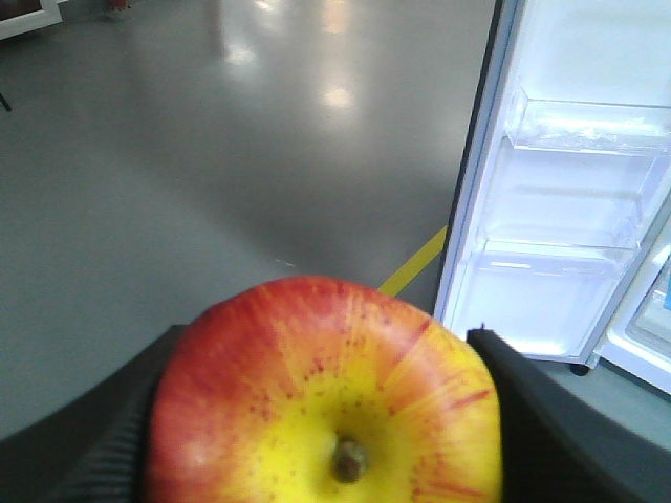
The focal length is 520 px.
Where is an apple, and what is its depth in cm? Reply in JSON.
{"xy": [326, 397], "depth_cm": 9.0}
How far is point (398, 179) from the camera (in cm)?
197.0
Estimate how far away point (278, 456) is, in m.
0.09
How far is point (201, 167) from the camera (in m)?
2.01
